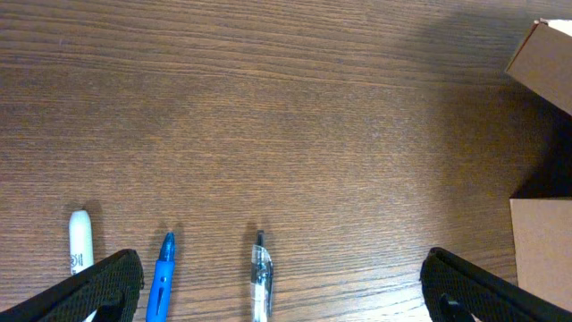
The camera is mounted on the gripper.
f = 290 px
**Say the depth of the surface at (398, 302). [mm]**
208 mm.

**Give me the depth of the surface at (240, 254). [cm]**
19.2 cm.

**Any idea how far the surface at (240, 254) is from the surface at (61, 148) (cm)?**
13.1 cm.

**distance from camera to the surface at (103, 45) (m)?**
0.191 m.

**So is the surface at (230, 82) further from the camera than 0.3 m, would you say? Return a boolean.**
False

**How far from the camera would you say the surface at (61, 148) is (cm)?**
18.0 cm.

